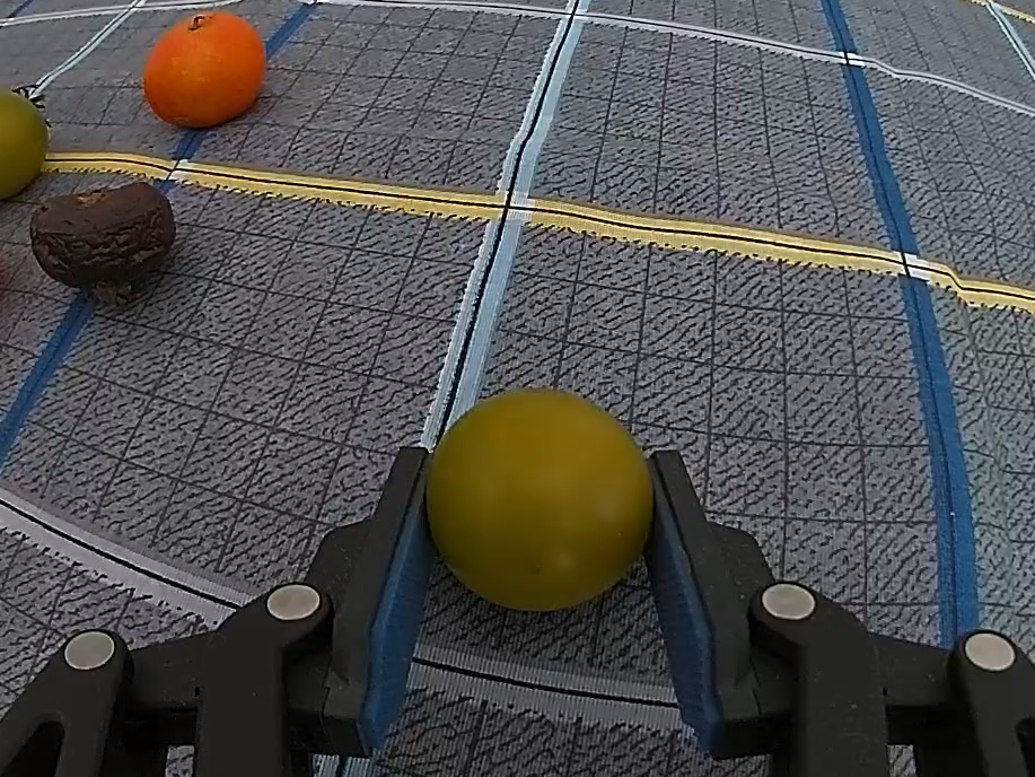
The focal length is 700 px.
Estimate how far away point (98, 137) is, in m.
0.198
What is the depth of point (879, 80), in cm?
22.0
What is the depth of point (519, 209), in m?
0.174
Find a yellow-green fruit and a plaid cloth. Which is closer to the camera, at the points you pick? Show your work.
Yellow-green fruit: pixel (540, 513), depth ≈ 9.5 cm
Plaid cloth: pixel (769, 160), depth ≈ 18.9 cm
Depths: 9.5 < 18.9
Closer to the camera: yellow-green fruit
